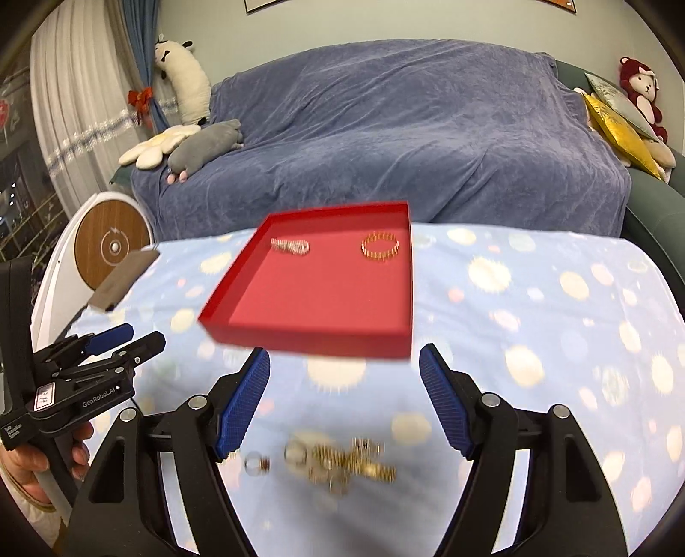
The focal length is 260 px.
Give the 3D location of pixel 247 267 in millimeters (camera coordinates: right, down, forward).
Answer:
(-144, -16, 380)

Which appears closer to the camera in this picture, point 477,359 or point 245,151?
point 477,359

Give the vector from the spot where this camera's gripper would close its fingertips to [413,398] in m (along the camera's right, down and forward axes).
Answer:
(0.064, 0.075, 0.091)

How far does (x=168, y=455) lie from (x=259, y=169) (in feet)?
3.063

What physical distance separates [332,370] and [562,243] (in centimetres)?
41.5

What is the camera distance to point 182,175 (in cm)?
100.0

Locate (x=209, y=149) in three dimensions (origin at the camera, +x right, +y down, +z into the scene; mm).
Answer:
(-652, -632, 1066)

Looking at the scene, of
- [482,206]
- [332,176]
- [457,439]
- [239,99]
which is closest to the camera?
[457,439]

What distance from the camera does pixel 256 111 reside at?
1.232 meters

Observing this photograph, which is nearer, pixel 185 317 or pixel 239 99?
pixel 185 317

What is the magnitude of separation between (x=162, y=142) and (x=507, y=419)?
1.596 meters

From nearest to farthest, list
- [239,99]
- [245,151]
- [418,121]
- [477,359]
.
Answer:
[477,359] < [418,121] < [245,151] < [239,99]

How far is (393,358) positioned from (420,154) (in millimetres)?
701

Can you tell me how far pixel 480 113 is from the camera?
0.857 metres

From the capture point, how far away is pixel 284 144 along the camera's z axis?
1.068 meters

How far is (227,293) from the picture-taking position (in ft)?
1.094

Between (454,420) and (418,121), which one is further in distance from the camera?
(418,121)

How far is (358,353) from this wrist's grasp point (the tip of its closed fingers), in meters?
0.128

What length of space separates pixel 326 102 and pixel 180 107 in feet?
3.973

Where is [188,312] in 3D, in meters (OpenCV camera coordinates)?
(-0.241, 0.053, 0.359)

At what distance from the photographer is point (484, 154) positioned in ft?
2.268

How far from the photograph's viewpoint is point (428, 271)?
0.338 metres

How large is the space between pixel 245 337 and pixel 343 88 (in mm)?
1188

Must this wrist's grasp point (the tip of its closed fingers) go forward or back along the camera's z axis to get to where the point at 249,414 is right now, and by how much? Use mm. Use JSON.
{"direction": "back", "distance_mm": 44}

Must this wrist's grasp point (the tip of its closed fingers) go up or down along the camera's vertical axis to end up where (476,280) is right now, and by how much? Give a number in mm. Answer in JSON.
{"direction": "up", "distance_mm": 33}

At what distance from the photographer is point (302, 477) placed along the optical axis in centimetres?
17.7

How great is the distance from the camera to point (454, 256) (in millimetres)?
353
